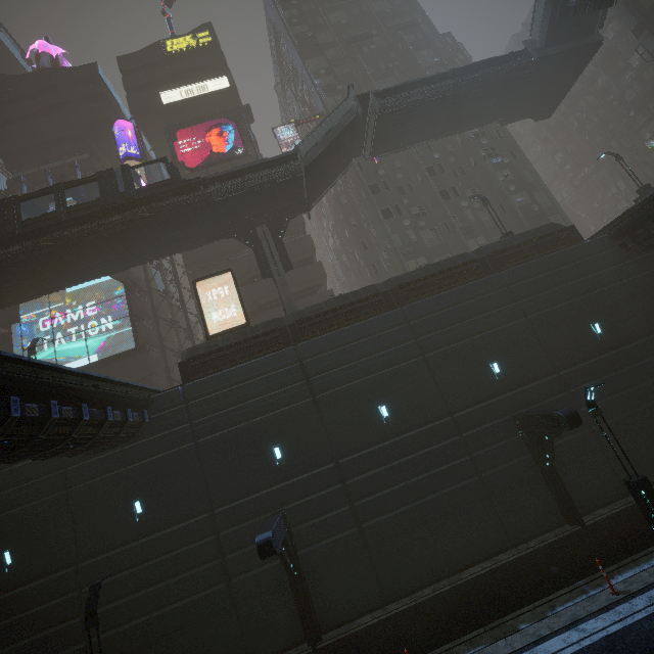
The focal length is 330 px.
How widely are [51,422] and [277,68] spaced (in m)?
58.4

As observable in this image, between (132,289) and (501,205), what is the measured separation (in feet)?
119

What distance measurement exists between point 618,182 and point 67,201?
7766 centimetres

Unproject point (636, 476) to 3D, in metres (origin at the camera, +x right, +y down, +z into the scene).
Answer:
(10.21, 4.95, 10.80)

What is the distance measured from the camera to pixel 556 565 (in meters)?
12.1

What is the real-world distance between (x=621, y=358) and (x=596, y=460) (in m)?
5.37

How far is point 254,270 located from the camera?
30.7 metres

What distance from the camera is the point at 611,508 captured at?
47.2 feet

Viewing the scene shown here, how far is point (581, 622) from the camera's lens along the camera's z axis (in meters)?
9.34

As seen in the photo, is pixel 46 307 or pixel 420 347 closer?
pixel 420 347

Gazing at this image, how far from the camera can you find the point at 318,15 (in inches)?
1628

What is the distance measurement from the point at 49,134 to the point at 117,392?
38.1 meters

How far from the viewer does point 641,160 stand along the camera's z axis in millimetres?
50406

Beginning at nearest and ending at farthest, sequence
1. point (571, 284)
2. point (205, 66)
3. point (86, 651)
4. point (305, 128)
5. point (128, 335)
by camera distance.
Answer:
point (86, 651)
point (571, 284)
point (128, 335)
point (205, 66)
point (305, 128)

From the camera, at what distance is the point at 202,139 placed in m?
32.5

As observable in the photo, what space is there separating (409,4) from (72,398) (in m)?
56.4

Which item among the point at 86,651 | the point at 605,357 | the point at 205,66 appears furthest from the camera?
the point at 205,66

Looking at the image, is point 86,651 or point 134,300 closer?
point 86,651

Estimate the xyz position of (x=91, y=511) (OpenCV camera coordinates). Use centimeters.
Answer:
(-1069, 837, 1484)

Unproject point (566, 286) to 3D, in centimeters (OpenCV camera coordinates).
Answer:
(1305, -220, 1781)

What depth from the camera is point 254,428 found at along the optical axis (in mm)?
15680

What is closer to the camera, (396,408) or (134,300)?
(396,408)

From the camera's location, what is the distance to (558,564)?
1210cm
